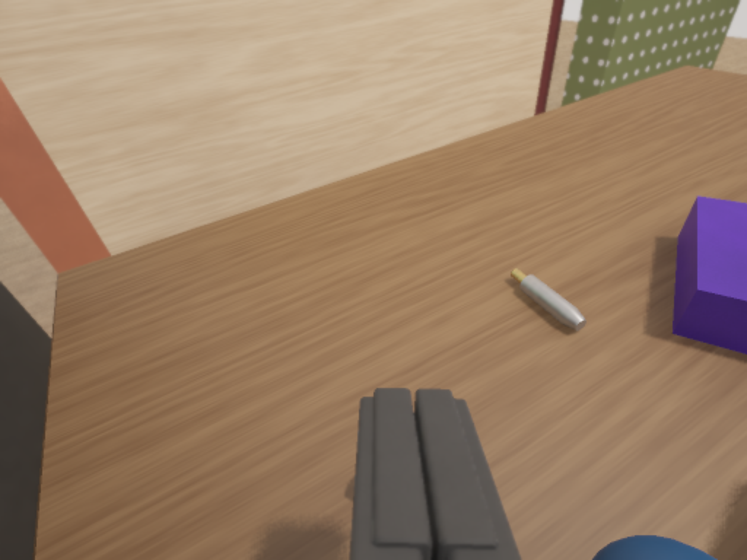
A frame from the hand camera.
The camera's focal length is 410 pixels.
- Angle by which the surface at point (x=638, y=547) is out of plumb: 36°
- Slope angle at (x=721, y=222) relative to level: 0°
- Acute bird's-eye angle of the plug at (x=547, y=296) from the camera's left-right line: 64°
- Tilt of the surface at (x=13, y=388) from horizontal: 90°
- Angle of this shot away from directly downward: 50°
